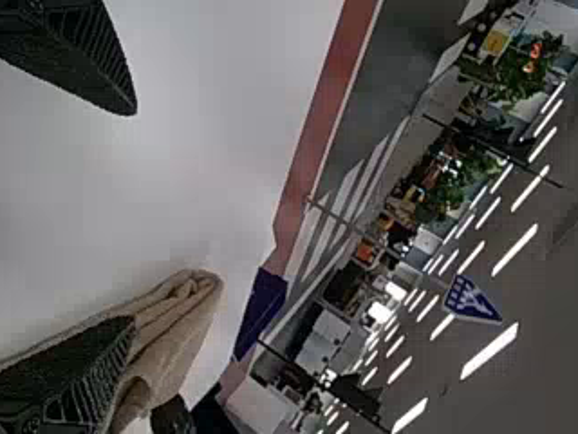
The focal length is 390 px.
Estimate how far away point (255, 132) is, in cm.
43.1
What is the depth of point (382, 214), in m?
9.227
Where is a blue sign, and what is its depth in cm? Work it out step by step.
Pixel: (466, 302)
Edges: (448, 290), (501, 320)
Apparent size = √((501 - 448)² + (320 - 290)²) = 61 px
Physical size ≈ 48.0 cm
Depth = focal length × physical size / apparent size = 390 × 48.0 / 61 = 306.9 cm
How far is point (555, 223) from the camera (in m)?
5.643
